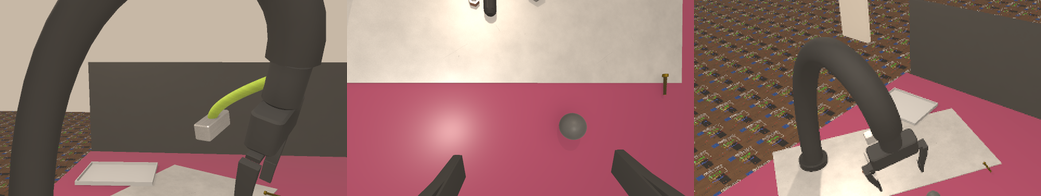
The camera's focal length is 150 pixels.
The segment joining the ball seen at 572,126 and the bolt seen at 664,83 has a length of 21.9 cm.
The camera sees the ball seen at 572,126 at a depth of 20.7 cm.
The bolt seen at 664,83 has a depth from the camera of 27.8 cm.
Between the surface at 373,110 and the surface at 666,47, the one that comes first in depth is the surface at 373,110.
Of the surface at 388,131 and the surface at 646,107, the one nearer the lens is the surface at 388,131.
The surface at 495,170 appears at a camera distance of 22.2 cm.
The camera depth at the surface at 573,37 is 24.4 cm.
The distance between the lens and the surface at 529,135 is 23.2 cm.
